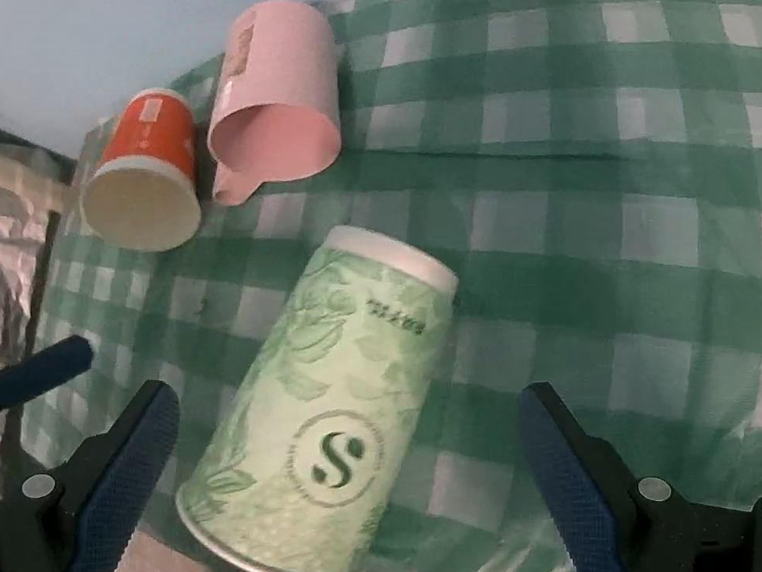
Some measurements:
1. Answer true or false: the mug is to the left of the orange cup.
false
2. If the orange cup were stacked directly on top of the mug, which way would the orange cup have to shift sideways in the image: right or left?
right
